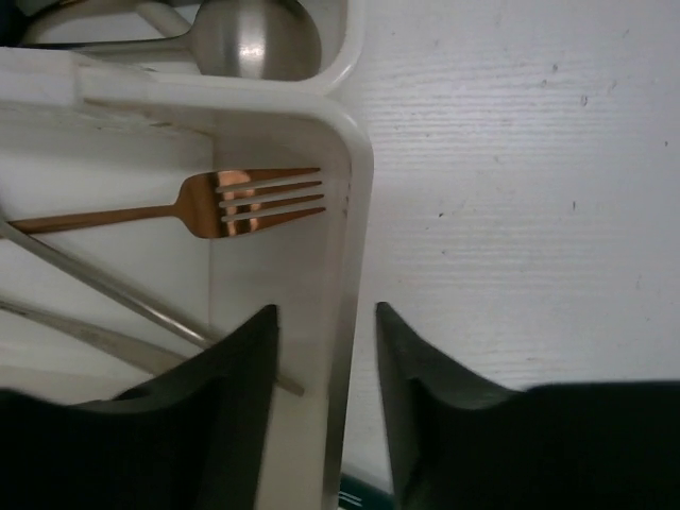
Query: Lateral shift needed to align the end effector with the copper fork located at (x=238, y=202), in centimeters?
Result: 3.8cm left.
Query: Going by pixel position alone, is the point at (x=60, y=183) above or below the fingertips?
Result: Above.
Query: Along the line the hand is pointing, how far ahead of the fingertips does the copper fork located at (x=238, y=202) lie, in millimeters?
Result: 50mm.
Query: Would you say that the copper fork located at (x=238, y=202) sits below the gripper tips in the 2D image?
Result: No.
